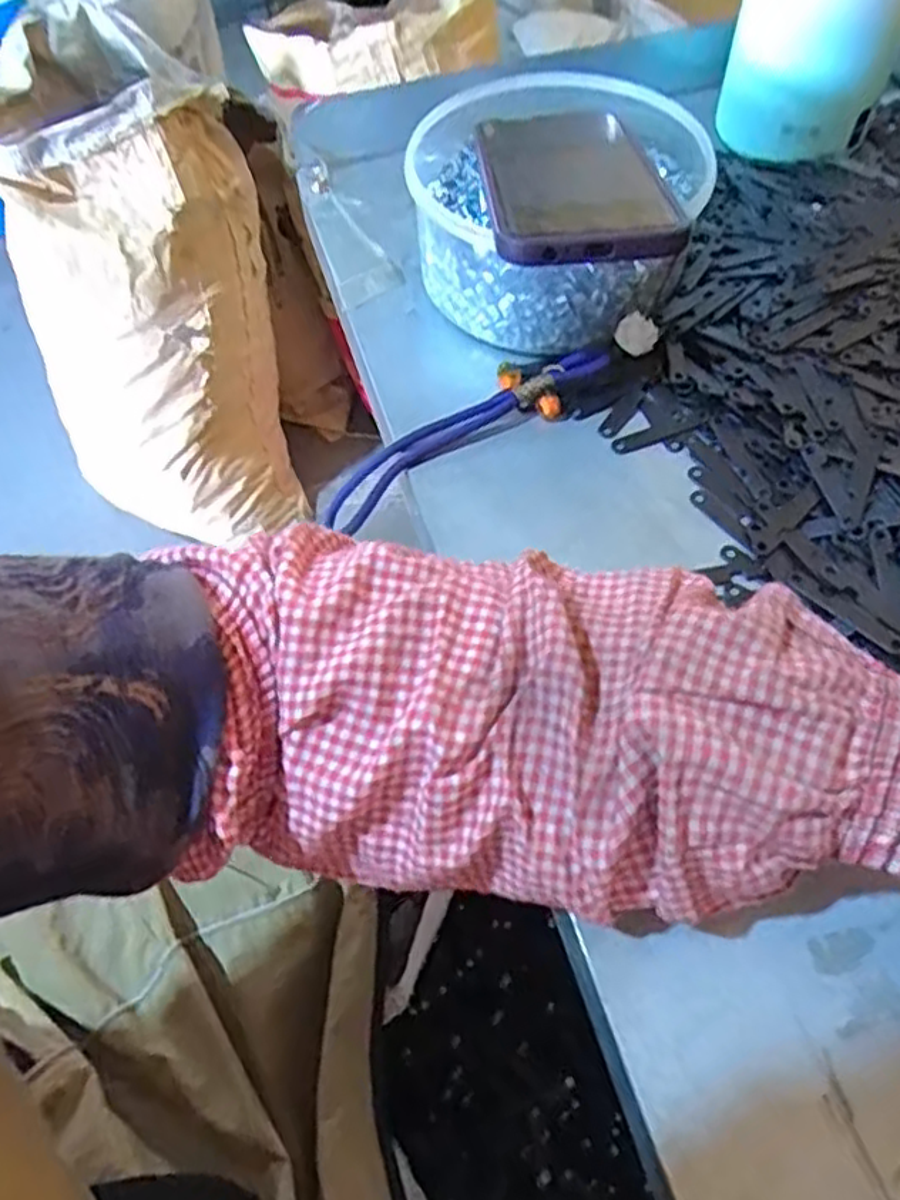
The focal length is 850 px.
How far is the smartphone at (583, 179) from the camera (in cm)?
40.4
